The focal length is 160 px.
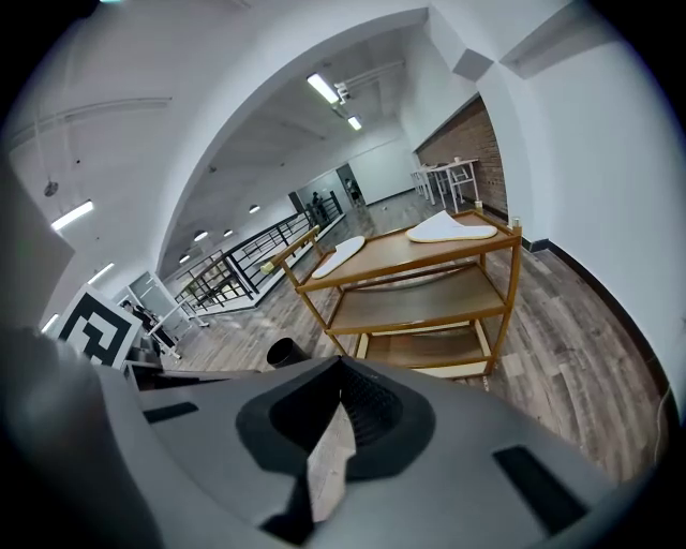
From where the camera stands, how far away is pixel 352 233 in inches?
149.00

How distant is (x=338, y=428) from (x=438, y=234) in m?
0.960

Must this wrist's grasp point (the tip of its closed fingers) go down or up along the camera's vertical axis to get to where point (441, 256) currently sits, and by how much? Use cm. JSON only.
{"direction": "up", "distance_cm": 10.6}

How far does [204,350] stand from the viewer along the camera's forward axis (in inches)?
81.73

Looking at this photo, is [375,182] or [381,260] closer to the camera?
[381,260]

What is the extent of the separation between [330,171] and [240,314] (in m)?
5.513

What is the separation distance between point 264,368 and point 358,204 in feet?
20.192

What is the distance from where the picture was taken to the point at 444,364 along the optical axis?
0.551m

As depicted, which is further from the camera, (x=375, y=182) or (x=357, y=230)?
(x=375, y=182)

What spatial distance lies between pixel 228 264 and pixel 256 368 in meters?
1.818

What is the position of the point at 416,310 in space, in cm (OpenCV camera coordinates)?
(26.2, 10.5, 52.8)

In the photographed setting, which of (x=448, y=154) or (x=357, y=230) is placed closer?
(x=448, y=154)

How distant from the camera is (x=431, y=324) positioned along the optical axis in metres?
0.454

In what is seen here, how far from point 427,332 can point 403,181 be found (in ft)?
19.417

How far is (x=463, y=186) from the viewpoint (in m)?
2.202

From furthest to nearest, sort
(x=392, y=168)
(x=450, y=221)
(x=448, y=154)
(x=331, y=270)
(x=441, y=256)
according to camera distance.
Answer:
(x=392, y=168)
(x=448, y=154)
(x=331, y=270)
(x=450, y=221)
(x=441, y=256)

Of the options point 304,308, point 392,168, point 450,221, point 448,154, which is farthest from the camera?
point 392,168

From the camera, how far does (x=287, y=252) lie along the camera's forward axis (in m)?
0.546

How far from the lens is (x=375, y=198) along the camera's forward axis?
5696mm

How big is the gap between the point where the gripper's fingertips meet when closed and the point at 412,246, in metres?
0.449

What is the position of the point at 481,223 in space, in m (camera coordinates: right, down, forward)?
(0.431, -0.173, 0.391)

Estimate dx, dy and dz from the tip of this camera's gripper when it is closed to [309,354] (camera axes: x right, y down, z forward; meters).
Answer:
(-0.235, 0.522, 1.078)

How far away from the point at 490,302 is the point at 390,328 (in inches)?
13.02

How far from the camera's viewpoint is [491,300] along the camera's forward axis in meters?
0.396

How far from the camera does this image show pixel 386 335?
0.970 m

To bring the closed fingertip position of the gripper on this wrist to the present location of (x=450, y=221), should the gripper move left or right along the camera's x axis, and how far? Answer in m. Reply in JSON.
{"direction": "right", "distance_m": 0.332}

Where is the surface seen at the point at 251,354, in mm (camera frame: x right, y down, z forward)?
(-929, 775, 1488)
